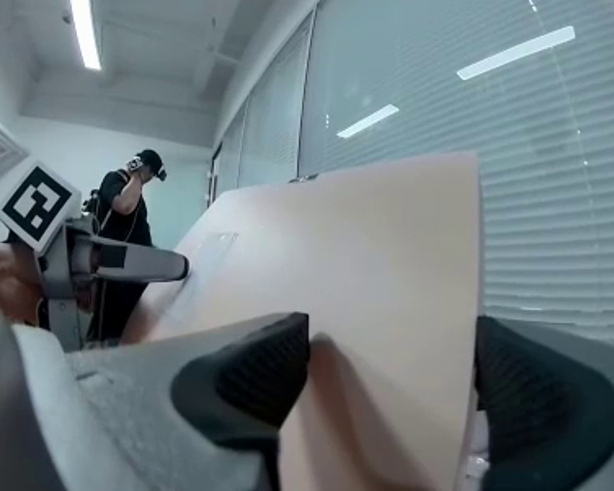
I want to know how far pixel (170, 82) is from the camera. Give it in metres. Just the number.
3.593
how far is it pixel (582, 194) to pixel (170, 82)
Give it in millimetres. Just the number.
5067
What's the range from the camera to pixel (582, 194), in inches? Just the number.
8.2
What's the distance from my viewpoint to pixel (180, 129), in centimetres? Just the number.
382.3
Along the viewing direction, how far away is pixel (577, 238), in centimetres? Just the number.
22.4
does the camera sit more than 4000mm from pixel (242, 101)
No.
